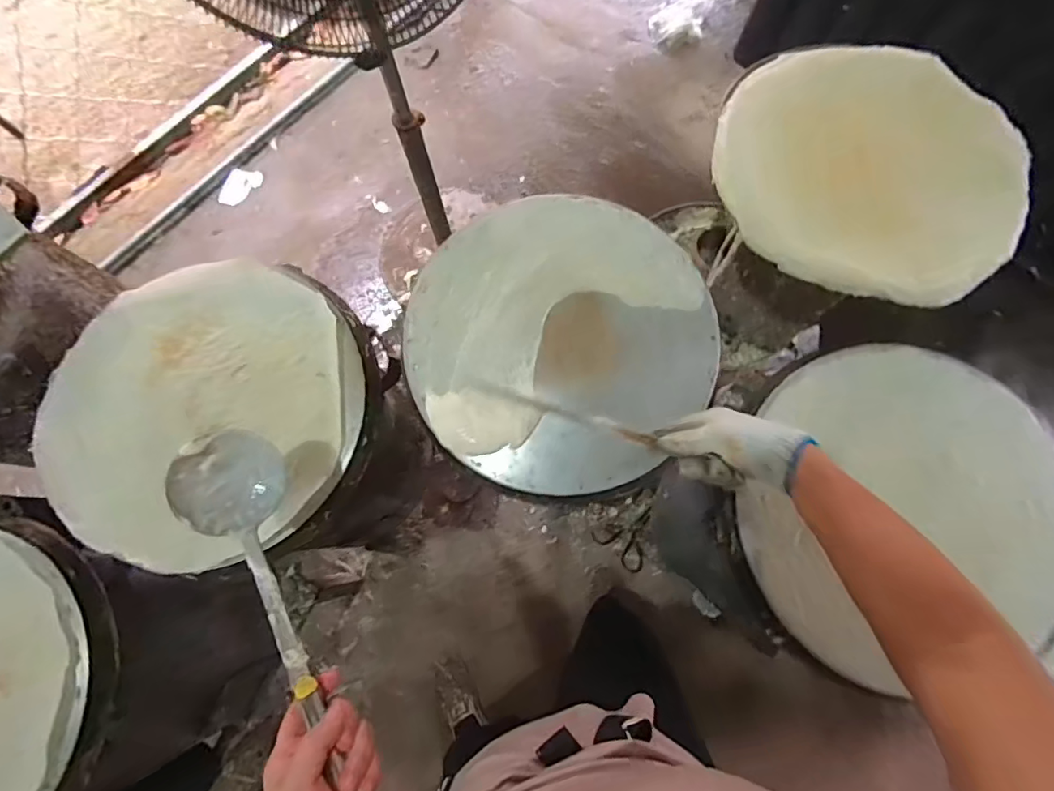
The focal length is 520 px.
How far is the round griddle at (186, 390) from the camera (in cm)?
66.4
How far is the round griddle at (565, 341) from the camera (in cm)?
65.8
